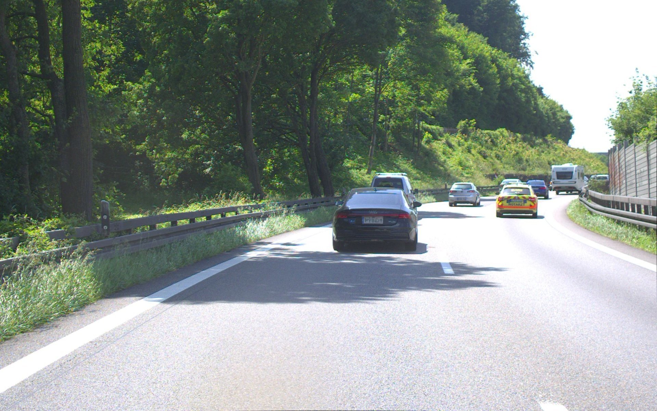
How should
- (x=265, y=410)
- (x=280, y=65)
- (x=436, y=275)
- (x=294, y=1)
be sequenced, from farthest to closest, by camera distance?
1. (x=280, y=65)
2. (x=294, y=1)
3. (x=436, y=275)
4. (x=265, y=410)

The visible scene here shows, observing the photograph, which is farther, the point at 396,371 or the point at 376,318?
the point at 376,318

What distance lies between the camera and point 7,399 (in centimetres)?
827

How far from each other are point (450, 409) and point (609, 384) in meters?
1.78

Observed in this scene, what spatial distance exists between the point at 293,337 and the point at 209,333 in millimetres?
877

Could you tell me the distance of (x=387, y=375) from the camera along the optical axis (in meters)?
9.40

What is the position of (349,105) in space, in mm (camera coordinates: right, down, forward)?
(1482, -6185, 76425)

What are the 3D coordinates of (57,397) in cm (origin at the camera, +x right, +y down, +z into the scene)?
(-190, 138, 829)

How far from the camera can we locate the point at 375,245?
27740 mm

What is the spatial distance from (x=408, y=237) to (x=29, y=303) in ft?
44.7

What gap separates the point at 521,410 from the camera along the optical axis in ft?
26.4

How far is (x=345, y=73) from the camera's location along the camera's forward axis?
7664 cm

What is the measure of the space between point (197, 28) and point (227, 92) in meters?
3.40

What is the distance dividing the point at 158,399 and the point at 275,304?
640cm

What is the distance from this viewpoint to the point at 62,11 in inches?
1069

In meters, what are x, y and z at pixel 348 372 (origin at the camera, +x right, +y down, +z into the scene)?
(0.18, 1.38, 9.52)

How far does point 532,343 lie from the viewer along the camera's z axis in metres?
11.6

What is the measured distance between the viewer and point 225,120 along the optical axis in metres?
47.9

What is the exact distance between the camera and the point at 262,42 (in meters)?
48.0

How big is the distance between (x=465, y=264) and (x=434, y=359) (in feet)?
38.8

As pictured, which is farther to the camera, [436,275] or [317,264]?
[317,264]

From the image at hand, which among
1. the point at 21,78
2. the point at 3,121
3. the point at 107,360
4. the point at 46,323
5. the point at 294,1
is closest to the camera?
the point at 107,360

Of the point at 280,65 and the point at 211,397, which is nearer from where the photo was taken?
the point at 211,397
